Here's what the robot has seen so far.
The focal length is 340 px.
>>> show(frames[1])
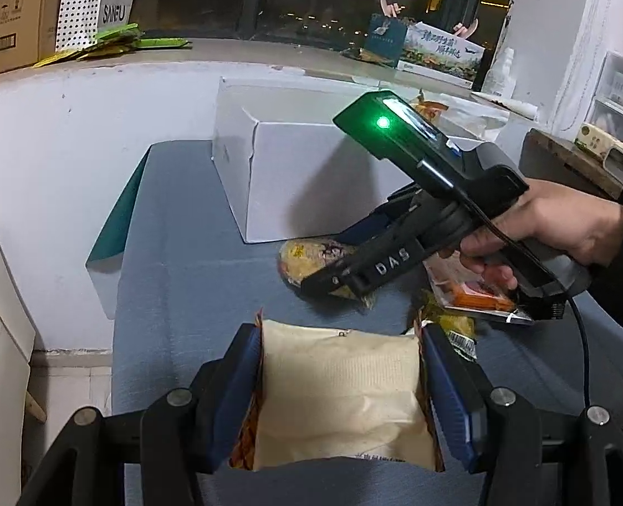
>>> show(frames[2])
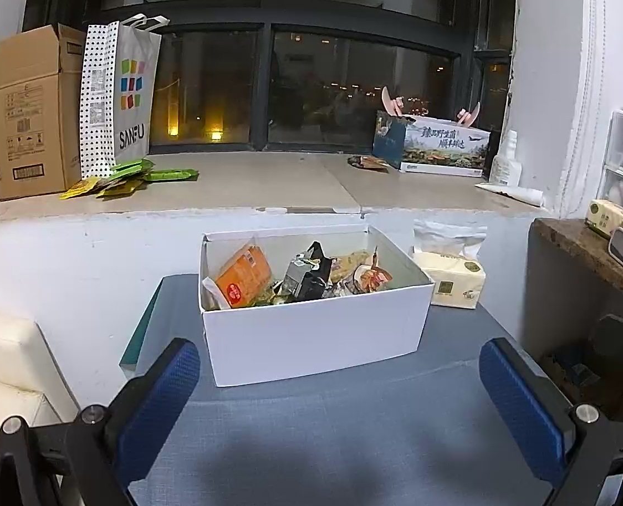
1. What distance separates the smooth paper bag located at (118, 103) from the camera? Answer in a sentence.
The distance between the lens and the smooth paper bag located at (118, 103) is 70.8 cm.
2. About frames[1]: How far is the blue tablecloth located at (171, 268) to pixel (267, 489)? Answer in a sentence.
The estimated distance from pixel (267, 489) to the blue tablecloth located at (171, 268) is 19.4 cm.
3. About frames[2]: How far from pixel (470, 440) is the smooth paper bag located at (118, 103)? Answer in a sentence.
Pixel (470, 440) lies at a distance from the smooth paper bag located at (118, 103) of about 98.1 cm.
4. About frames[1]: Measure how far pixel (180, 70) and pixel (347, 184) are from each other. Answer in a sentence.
The estimated distance from pixel (347, 184) to pixel (180, 70) is 32.9 cm.
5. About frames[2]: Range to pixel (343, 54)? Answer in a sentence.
Pixel (343, 54) sits 98.3 cm from the camera.
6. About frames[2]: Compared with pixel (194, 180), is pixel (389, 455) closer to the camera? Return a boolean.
True
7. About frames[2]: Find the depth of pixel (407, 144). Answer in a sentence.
The camera is separated from pixel (407, 144) by 89.5 cm.
